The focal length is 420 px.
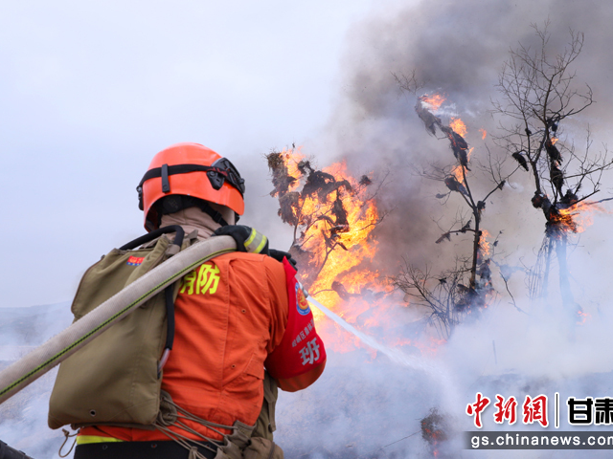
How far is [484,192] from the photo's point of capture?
39.4ft

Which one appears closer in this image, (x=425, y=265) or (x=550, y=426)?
(x=550, y=426)

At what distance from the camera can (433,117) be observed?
12.3 metres

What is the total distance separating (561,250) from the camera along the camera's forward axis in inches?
378

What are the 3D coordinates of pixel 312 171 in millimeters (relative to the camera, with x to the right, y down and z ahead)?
(180, -1751, 12768)

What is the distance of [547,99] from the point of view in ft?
33.6

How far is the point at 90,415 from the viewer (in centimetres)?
171

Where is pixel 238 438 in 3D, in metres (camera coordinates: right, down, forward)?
(-0.30, 0.92, 1.85)

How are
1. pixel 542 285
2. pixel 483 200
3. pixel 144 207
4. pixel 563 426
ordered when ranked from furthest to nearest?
pixel 483 200, pixel 542 285, pixel 563 426, pixel 144 207

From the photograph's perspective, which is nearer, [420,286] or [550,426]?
[550,426]

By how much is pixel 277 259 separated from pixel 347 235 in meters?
9.95

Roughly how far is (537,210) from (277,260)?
11.0m

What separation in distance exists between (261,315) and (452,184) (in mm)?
10889

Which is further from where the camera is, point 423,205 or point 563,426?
point 423,205

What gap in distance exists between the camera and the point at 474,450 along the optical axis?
6.25m

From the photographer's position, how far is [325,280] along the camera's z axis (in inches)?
477

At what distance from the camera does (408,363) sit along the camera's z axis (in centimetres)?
895

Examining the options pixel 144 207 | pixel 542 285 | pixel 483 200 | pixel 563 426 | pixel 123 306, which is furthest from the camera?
pixel 483 200

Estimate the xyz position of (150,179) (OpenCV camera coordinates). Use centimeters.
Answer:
(-97, -31, 260)

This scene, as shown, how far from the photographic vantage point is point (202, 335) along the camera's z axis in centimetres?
187

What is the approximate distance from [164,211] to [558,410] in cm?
678

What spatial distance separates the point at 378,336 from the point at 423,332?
1.12 metres

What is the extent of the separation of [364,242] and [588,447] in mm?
7582
